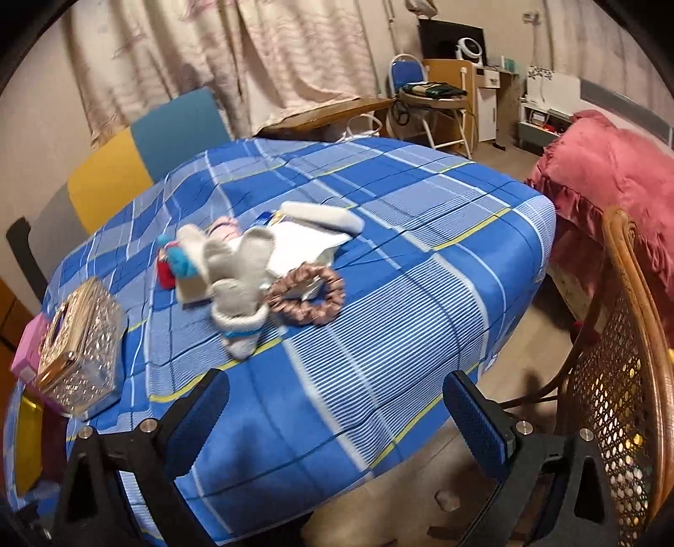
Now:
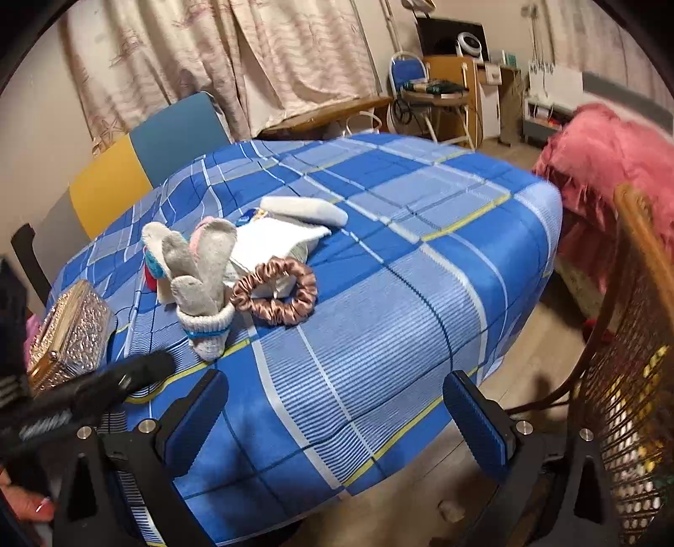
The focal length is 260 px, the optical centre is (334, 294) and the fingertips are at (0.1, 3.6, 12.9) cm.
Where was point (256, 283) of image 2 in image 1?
[289, 286]
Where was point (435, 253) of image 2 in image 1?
[445, 261]
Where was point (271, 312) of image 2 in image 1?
[303, 313]
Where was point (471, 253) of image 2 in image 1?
[476, 262]
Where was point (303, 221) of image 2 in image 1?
[323, 226]
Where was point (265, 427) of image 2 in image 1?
[303, 417]
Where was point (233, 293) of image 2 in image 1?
[269, 295]
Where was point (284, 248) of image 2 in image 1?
[312, 254]
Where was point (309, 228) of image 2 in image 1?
[331, 234]
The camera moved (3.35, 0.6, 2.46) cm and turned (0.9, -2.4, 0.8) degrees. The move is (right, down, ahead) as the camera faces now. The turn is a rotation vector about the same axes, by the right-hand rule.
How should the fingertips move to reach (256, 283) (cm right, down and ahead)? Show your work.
In image 1: (289, 286)
Lens distortion: small
Without the rotation = (289, 286) rotated by (-0.9, 2.4, -0.8) degrees = (300, 291)
Parallax in x = 300 - 256 = 44 px
Pixels from centre = 300 - 334 = -34 px
Depth = (focal length * move right - pixels from centre * move ahead) / parallax = (260 * 3.35 - (-34) * 2.46) / 44 = (871 - (-83.64)) / 44 = 954.64 / 44 = 21.7 cm
Right of the camera: about -6.8 cm
Down from the camera: about -0.9 cm
Offset = (right, down, depth) - fingertips = (-6.8, -0.9, 21.7) - (0.1, 3.6, 12.9) = (-6.9, -4.5, 8.8) cm
Would the fingertips close on that exact spot? no
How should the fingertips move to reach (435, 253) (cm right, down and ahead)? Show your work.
In image 1: (445, 261)
Lens distortion: too large to triangulate
Estimated depth: about 22.8 cm
Right of the camera: about 9.4 cm
Down from the camera: about -3.8 cm
Offset = (right, down, depth) - fingertips = (9.4, -3.8, 22.8) - (0.1, 3.6, 12.9) = (9.3, -7.4, 9.9) cm
Would the fingertips close on that exact spot? no
